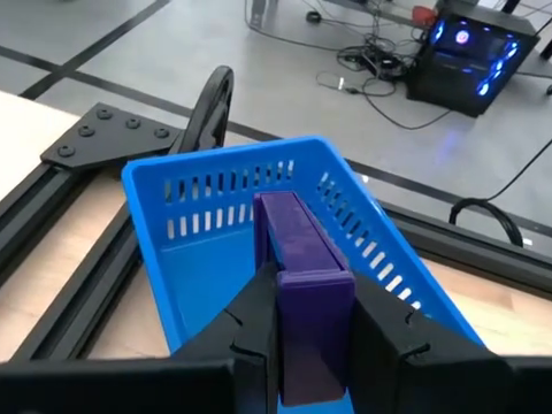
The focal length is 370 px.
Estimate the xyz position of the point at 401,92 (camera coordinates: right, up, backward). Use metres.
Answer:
(0.727, 0.663, -2.175)

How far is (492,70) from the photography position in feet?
6.549

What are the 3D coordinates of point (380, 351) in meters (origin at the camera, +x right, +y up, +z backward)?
(0.018, -0.026, -0.066)

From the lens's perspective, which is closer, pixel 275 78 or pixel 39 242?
pixel 39 242

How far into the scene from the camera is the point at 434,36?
6.399 feet

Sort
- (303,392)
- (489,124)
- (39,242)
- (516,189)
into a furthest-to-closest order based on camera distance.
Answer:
1. (489,124)
2. (516,189)
3. (39,242)
4. (303,392)

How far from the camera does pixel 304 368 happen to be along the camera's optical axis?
3.23 inches

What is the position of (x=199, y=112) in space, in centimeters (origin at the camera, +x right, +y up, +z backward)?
(-4.8, 5.9, -23.2)

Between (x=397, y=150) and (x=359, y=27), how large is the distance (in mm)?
1325

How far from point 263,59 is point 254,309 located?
2.194 m

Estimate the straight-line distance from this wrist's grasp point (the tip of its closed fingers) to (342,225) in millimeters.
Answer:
103

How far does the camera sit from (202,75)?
186.8 cm

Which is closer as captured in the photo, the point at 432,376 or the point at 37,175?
the point at 432,376

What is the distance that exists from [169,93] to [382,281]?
67.89 inches

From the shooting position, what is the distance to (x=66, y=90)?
1.603m

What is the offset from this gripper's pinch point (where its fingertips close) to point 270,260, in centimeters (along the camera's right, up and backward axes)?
(-0.9, 0.5, 0.0)

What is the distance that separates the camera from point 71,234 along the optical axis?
203 millimetres

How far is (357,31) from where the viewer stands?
260.4 cm

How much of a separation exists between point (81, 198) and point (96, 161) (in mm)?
26

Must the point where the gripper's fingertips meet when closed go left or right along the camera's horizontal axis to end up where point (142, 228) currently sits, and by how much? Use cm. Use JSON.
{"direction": "left", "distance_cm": 6.1}

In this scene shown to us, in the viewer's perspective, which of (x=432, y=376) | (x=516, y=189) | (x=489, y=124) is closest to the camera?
(x=432, y=376)

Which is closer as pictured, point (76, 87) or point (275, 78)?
point (76, 87)

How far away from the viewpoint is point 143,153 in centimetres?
22.3

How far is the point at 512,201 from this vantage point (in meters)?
1.722

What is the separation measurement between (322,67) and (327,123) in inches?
21.39

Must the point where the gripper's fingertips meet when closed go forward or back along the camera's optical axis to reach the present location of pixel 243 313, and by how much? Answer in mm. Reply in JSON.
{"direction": "back", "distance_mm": 36}

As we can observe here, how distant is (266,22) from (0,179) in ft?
8.178
